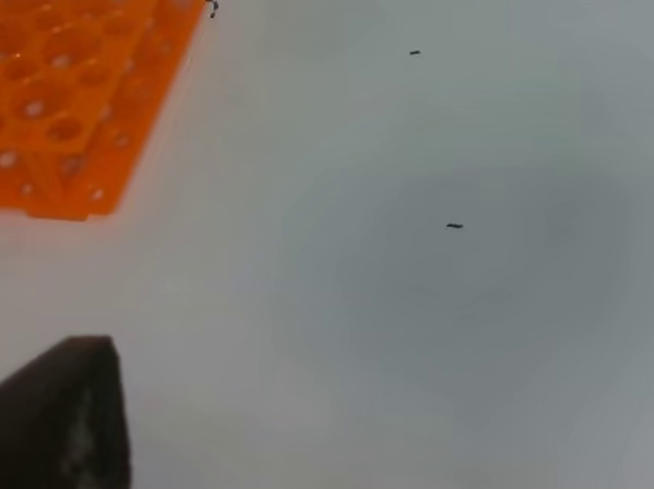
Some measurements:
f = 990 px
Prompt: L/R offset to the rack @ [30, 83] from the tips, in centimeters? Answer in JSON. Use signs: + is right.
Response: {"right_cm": -18.4}

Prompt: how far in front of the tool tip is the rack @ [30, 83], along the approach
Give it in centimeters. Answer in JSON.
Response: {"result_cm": 33.2}

